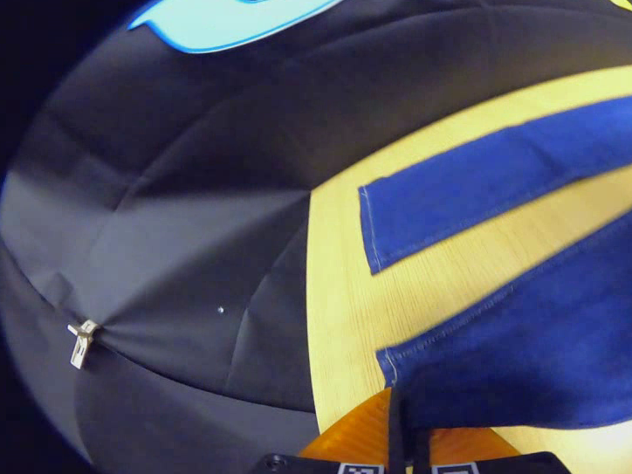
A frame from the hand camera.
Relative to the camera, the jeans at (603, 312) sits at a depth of 0.09 m.
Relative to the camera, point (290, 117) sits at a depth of 0.36 m.
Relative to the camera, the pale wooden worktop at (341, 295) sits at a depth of 0.28 m.
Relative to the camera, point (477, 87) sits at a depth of 0.35 m.
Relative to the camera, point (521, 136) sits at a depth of 0.26 m.
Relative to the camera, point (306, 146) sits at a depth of 0.42 m.
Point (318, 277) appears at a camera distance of 0.32 m.
